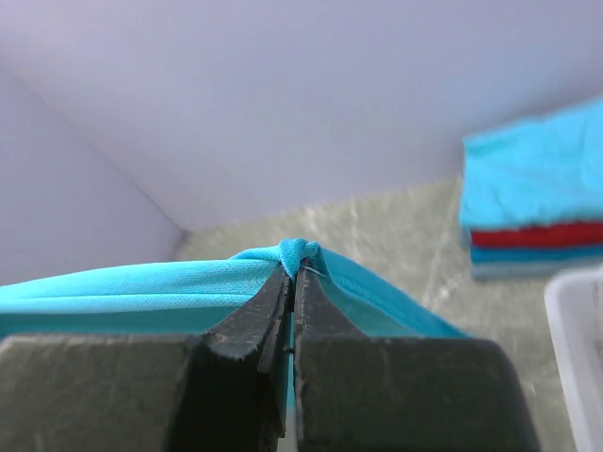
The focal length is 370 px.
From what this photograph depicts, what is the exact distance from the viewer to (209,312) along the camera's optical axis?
15.5 cm

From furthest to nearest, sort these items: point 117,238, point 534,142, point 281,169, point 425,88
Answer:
1. point 117,238
2. point 281,169
3. point 425,88
4. point 534,142

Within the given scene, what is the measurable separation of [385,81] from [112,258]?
786 mm

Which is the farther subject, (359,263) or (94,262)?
(94,262)

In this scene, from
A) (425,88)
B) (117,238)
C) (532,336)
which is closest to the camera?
(532,336)

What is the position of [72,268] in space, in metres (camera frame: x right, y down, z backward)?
(-0.553, 0.104, -0.858)

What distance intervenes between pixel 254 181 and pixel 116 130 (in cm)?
34.7

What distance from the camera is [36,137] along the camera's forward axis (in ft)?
2.73

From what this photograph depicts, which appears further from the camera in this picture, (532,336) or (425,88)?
(425,88)

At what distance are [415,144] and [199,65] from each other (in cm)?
44.0

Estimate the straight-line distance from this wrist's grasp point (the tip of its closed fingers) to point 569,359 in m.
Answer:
0.38

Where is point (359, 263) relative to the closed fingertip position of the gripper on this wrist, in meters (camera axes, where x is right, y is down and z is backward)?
(0.106, 0.059, -0.590)

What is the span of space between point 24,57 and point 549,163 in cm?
100.7

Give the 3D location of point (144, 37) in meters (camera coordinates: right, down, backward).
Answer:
(-0.299, -0.341, -0.670)

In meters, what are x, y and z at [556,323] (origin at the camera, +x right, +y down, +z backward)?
(0.277, 0.111, -0.411)

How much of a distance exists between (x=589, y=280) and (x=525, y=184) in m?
0.17

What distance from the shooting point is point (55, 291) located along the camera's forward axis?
0.538 feet

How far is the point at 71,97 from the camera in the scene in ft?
2.71

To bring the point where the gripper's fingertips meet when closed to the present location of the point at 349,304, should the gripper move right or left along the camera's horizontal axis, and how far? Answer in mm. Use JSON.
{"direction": "right", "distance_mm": 23}

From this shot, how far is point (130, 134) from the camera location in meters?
0.87

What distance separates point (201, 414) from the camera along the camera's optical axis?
37 millimetres

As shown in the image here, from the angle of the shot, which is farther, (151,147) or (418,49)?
(151,147)

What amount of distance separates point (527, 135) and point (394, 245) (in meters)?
0.29

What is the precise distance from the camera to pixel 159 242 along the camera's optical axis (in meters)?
1.09

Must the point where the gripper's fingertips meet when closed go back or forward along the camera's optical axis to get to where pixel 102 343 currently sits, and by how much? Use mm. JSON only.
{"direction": "back", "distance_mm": 116}

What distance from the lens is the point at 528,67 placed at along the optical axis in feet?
1.87

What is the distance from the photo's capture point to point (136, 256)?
3.311ft
